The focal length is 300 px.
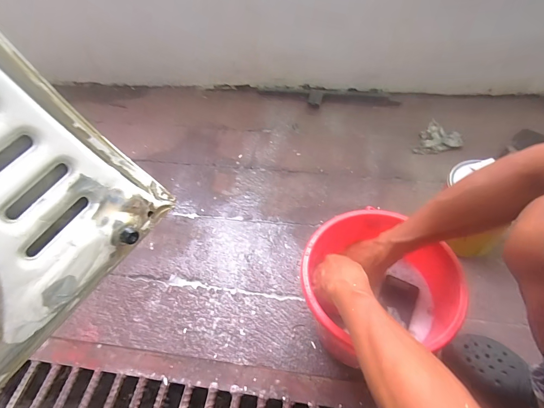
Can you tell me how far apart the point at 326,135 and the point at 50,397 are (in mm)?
1049

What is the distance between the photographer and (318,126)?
107.9 centimetres

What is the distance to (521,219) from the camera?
1.064 ft

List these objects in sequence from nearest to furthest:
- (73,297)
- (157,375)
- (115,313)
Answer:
(73,297) → (157,375) → (115,313)

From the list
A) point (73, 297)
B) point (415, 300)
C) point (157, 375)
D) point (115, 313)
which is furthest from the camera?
point (115, 313)

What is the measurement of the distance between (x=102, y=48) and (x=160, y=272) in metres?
0.967

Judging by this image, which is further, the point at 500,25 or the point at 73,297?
the point at 500,25

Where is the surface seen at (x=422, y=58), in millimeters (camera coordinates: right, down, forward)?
(548, -528, 1099)

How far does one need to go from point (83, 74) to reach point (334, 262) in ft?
4.496

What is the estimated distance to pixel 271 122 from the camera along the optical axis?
1114mm

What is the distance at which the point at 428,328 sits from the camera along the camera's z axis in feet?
1.628

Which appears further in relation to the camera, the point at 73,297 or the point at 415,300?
the point at 415,300

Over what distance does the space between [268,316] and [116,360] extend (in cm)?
32.2

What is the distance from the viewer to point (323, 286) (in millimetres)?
443

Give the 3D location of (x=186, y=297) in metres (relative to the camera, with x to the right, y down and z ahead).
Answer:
(-0.198, 0.218, 0.705)

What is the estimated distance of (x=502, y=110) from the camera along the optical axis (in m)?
1.119

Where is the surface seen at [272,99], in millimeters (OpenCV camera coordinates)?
(3, -409, 1192)

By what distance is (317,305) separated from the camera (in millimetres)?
447

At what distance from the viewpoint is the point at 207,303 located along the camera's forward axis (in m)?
0.693

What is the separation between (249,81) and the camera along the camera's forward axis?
1249 millimetres

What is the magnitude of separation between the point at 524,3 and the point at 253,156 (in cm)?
105.4

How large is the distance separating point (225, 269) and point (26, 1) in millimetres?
1154

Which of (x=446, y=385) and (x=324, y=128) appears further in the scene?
(x=324, y=128)
